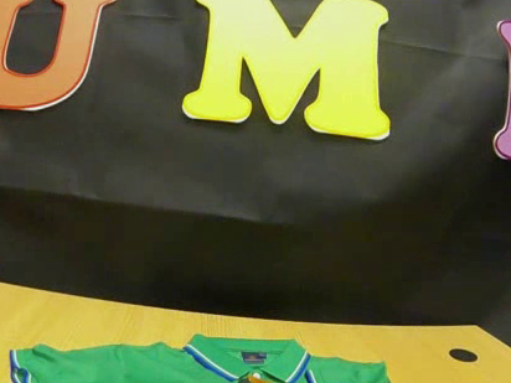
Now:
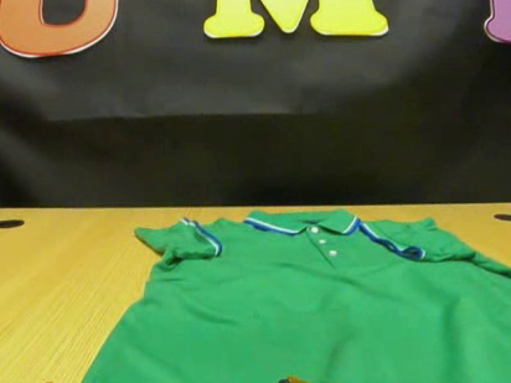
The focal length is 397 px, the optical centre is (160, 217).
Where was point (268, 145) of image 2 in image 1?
[227, 249]
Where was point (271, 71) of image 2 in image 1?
[248, 167]
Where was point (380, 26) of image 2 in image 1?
[381, 129]
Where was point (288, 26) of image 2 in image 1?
[278, 116]
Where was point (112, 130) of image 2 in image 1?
[58, 208]
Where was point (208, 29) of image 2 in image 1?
[188, 106]
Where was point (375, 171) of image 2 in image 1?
[339, 287]
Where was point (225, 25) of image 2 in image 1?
[207, 104]
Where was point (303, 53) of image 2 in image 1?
[288, 151]
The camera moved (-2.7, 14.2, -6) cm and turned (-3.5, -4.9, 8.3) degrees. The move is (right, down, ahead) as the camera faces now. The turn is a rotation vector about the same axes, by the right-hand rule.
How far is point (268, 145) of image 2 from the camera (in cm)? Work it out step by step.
Match in image 1: (227, 249)
Lens distortion: too large to triangulate
Depth: about 65.8 cm
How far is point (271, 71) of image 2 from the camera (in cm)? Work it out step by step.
Match in image 1: (248, 167)
Lens distortion: too large to triangulate
Depth: about 62.6 cm
